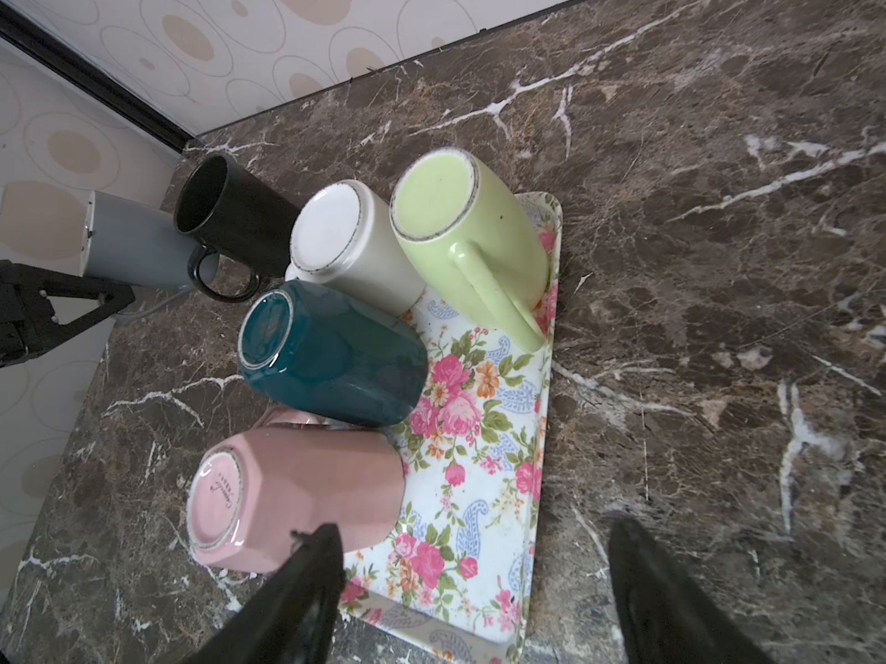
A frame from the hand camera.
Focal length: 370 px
Operator: Turning the photo 90 degrees so its right edge becomes the bottom, would the grey mug be below or above the gripper?
Robot: Above
Operator: In an image editor, if I drag the gripper horizontally until it overlaps the grey mug, which direction, left or right, do I drag?
Robot: Left
